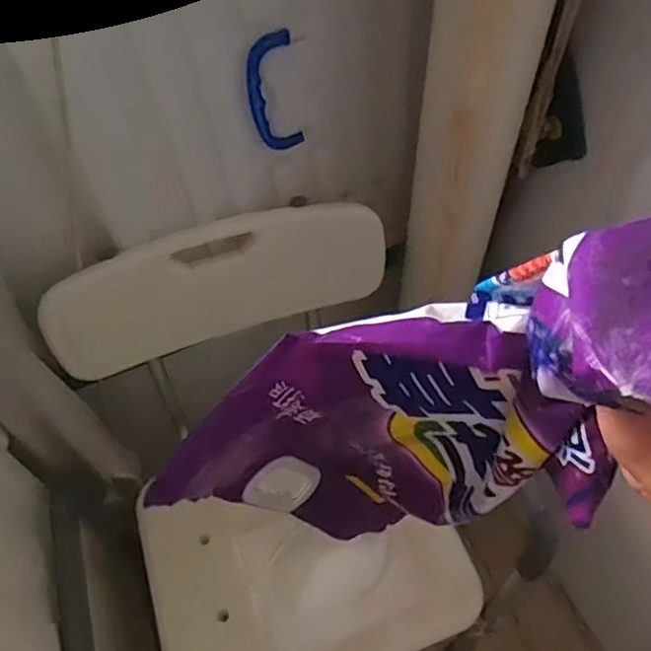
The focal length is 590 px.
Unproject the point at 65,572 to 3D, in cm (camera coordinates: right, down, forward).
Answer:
(-27.1, 25.7, 61.1)

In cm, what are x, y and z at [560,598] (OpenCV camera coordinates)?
(43.9, 50.9, 109.5)

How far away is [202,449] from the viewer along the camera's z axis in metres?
0.468

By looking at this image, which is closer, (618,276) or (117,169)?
(618,276)

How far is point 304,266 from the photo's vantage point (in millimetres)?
746

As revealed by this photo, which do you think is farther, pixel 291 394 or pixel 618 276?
pixel 291 394

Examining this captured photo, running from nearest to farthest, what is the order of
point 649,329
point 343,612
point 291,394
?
point 649,329, point 291,394, point 343,612

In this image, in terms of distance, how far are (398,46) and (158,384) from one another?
537mm

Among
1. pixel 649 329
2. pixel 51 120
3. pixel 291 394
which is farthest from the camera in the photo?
pixel 51 120

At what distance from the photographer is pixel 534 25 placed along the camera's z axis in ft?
1.764

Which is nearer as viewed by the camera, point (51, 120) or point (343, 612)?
point (51, 120)

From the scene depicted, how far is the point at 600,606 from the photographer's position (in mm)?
1071

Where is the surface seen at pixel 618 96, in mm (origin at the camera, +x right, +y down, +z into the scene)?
(287, -224, 574)

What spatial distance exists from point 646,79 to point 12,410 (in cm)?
70.6

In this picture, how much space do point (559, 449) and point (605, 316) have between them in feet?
0.573

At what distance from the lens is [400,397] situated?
1.389 ft

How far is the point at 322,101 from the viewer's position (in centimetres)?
65.1

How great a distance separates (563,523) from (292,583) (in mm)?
669

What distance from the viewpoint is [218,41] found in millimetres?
553

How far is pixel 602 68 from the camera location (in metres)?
0.581

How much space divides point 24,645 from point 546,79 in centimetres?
73.0

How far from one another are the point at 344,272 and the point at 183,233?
0.207m

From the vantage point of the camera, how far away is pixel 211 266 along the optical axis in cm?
71.4
